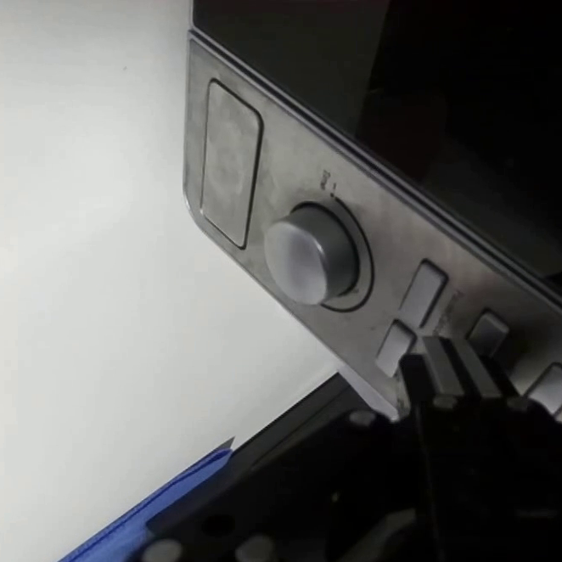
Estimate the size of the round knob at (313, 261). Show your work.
Real size ≈ 3.0 cm
Endpoints: (287, 216), (334, 297)
Size in pixels = sqrt((334 - 287)^2 + (297 - 216)^2) = 94 px
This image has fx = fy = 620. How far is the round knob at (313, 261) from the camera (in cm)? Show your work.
Distance = focal length * real size / size in pixels = 620 * 3.0 / 94 = 19.8 cm
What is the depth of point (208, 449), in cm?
52.3
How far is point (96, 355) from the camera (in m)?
0.313
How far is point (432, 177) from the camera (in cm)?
16.1
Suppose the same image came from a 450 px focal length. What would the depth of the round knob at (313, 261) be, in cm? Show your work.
Distance = focal length * real size / size in pixels = 450 * 3.0 / 94 = 14.4 cm
